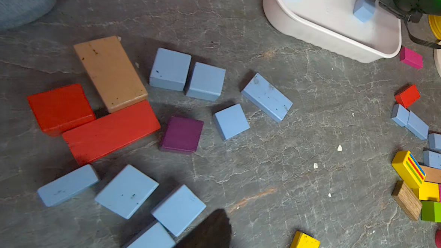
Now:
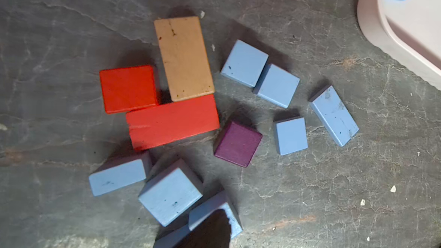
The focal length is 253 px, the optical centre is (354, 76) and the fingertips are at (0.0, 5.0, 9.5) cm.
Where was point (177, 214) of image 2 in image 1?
[138, 205]
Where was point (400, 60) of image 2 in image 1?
[313, 42]
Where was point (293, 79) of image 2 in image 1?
[220, 70]
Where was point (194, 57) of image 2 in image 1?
[121, 69]
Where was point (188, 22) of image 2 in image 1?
[108, 41]
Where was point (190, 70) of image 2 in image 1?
[119, 80]
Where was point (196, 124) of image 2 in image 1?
[137, 130]
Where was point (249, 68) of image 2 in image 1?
[176, 68]
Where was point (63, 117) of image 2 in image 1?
out of view
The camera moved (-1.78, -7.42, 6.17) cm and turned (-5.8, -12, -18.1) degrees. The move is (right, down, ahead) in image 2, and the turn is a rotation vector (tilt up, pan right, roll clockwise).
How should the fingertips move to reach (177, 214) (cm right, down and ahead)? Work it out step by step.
Match in image 1: (138, 205)
Lens distortion: small
With the camera's turn undone = (138, 205) rotated by (5.8, 12, 18.1) degrees = (201, 106)
Shift in y = 106 - 214 = -108 px
Pixels from centre = 106 - 76 = 30 px
Depth = (focal length * move down - pixels from centre * move ahead) / shift = (253 * (-7.42) - 30 * 6.17) / (-108) = (-1877.26 - 185.1) / (-108) = -2062.36 / (-108) = 19.1 cm
Right of the camera: about -13.4 cm
Down from the camera: about 9.8 cm
Offset = (right, down, depth) - fingertips = (-13.4, 9.8, 19.1) - (0.0, 5.0, 9.5) = (-13.4, 4.8, 9.6) cm
If I closed now, would that point be between the fingertips? no
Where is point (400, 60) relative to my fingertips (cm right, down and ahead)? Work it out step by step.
Match in image 1: (313, 42)
Lens distortion: small
With the camera's turn undone = (313, 42) rotated by (5.8, 12, 18.1) degrees = (382, 13)
Shift in y = 13 - 60 = -47 px
Pixels from centre = 13 - 76 = -63 px
Depth = (focal length * move down - pixels from centre * move ahead) / shift = (253 * (-7.42) - (-63) * 6.17) / (-47) = (-1877.26 - (-388.71)) / (-47) = -1488.55 / (-47) = 31.7 cm
Right of the camera: about 5.7 cm
Down from the camera: about -1.8 cm
Offset = (right, down, depth) - fingertips = (5.7, -1.8, 31.7) - (0.0, 5.0, 9.5) = (5.7, -6.8, 22.2) cm
If I closed now, would that point be between the fingertips? no
